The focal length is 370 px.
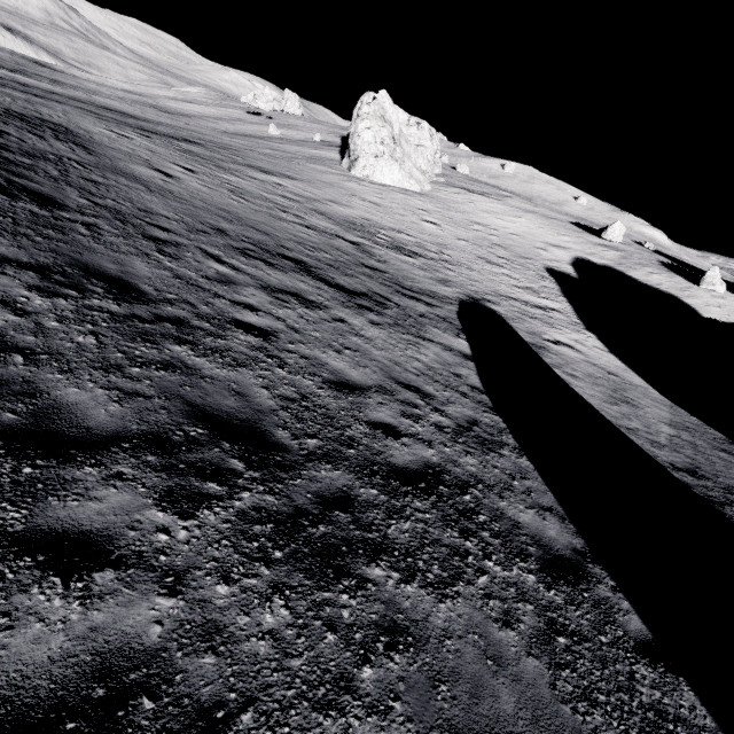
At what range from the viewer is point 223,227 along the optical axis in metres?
11.9

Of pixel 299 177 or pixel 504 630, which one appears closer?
pixel 504 630

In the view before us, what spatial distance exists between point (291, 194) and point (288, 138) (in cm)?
3932

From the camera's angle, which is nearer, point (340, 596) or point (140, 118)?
point (340, 596)

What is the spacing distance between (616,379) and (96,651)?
17.4 meters

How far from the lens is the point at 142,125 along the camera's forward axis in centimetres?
2742

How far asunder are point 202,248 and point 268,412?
21.7ft

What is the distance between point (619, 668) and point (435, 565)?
6.71 feet

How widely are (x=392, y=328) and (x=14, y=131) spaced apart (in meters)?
14.0

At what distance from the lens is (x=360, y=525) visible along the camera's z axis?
3947 millimetres

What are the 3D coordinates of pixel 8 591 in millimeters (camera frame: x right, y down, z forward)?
(-2216, 1387, 2270)

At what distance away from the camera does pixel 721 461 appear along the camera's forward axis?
36.0ft

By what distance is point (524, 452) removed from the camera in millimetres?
7148

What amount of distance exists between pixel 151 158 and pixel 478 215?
86.2 ft

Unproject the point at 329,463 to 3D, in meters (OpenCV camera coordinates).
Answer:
(-0.47, 1.23, 4.66)

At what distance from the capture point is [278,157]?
3309 cm

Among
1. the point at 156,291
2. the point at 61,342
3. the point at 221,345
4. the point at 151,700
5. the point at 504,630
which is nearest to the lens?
the point at 151,700

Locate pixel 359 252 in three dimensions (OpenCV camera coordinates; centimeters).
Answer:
(-34, -514, 1653)

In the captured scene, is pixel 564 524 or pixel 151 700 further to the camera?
pixel 564 524

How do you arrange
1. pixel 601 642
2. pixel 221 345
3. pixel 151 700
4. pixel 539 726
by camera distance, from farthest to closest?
pixel 221 345
pixel 601 642
pixel 539 726
pixel 151 700

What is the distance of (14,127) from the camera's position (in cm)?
1238

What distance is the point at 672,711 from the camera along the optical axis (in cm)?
348

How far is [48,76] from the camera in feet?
174
